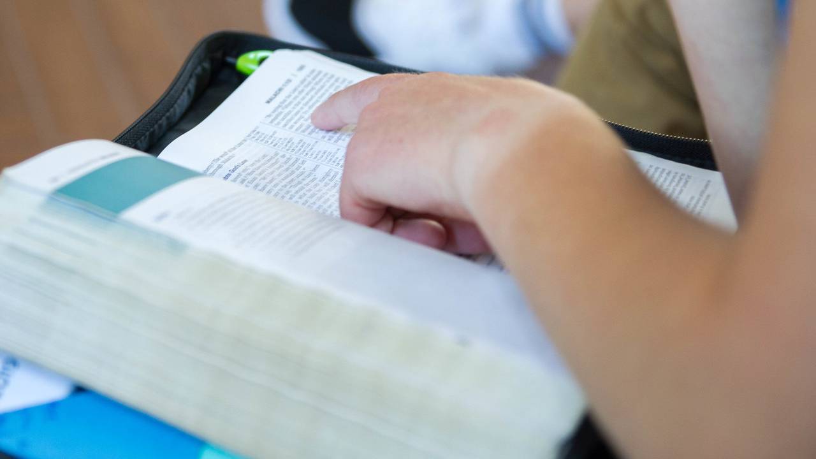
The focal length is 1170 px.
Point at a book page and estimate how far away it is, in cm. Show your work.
Location: (314, 156)
Edges: (171, 144), (726, 192)
Size in the image = sqrt((726 - 171)^2 + (192 - 144)^2) = 557 px
Physical size ≈ 22.0 cm
Depth = focal length * physical size / size in the image = 1170 * 22.0 / 557 = 46.2 cm
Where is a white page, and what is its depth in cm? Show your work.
Location: (318, 250)
Edges: (8, 169), (563, 369)
Size in the image = sqrt((563 - 8)^2 + (369 - 169)^2) = 590 px
Physical size ≈ 17.7 cm
Depth = focal length * physical size / size in the image = 1170 * 17.7 / 590 = 35.1 cm
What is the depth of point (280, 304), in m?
0.334
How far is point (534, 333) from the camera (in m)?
0.332
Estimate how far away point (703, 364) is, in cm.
30.2
